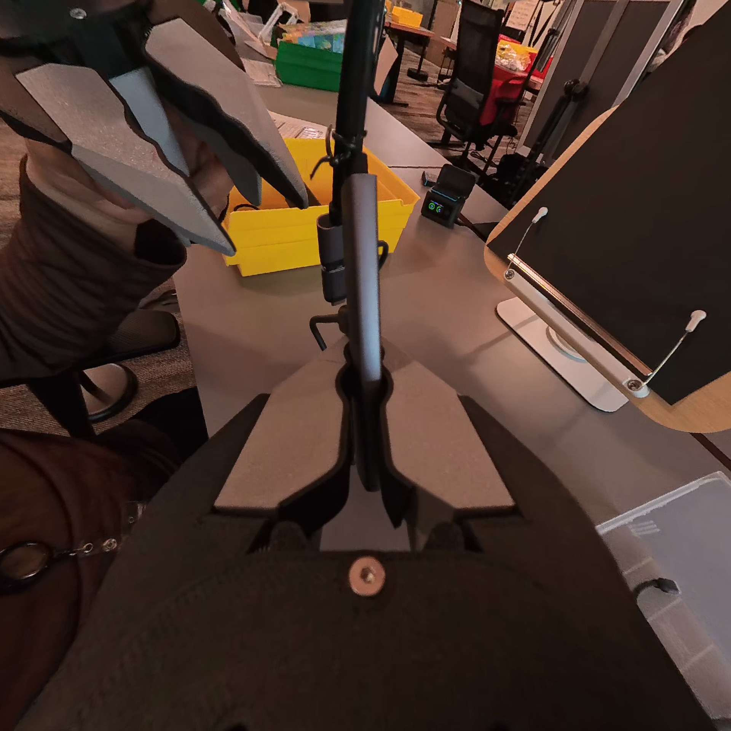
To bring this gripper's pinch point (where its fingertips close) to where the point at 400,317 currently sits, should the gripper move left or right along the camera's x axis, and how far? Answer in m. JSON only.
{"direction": "right", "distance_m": 0.053}

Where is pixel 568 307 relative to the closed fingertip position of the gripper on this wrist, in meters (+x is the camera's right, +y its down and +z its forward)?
(0.252, -0.058, 0.227)

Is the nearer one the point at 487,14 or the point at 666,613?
the point at 666,613

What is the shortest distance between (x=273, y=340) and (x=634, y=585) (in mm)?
454

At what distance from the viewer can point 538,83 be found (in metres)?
2.13

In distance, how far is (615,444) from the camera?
1.287 feet

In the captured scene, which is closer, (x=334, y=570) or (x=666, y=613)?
(x=334, y=570)

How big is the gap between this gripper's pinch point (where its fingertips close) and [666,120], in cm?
45.6

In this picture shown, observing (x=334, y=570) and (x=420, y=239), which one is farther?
(x=420, y=239)

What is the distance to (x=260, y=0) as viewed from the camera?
1472mm

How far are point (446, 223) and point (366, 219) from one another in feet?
2.09

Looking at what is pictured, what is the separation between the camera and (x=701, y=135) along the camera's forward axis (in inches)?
12.59

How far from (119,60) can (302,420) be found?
0.19 metres

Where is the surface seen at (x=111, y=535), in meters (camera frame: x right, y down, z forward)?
(-0.229, 0.153, 0.276)

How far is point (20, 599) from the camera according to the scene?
0.22 m

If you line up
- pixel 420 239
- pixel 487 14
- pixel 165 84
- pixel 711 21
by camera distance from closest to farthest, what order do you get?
pixel 165 84
pixel 711 21
pixel 420 239
pixel 487 14

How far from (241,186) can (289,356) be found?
0.739 feet

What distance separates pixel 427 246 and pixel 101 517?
60.1 cm

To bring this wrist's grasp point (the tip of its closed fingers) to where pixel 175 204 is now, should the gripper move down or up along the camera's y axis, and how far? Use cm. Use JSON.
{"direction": "up", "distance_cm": 4.5}

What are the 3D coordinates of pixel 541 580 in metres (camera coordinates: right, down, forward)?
(0.030, 0.037, 0.053)

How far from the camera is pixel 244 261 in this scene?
418 mm

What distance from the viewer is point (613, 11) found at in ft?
2.01

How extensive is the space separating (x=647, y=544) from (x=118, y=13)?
55.0cm

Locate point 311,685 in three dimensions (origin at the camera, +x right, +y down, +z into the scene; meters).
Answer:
(-0.007, 0.041, 0.039)

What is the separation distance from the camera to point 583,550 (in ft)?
0.19

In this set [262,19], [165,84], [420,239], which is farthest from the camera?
[262,19]

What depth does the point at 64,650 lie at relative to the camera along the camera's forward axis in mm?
220
